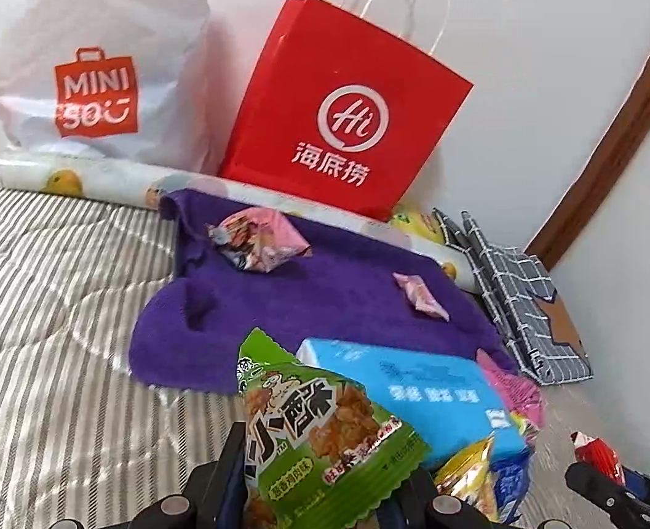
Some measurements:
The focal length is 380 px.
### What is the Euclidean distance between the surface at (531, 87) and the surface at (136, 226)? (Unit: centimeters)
Approximately 64.5cm.

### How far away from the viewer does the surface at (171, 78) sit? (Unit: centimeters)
The surface at (171, 78) sits about 31.5cm away.

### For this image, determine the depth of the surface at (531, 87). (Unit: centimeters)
The depth is 54.6cm.

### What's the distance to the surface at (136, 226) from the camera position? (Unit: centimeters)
It's roughly 33.0cm from the lens.

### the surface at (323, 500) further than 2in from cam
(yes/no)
yes

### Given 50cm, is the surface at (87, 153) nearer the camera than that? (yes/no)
yes

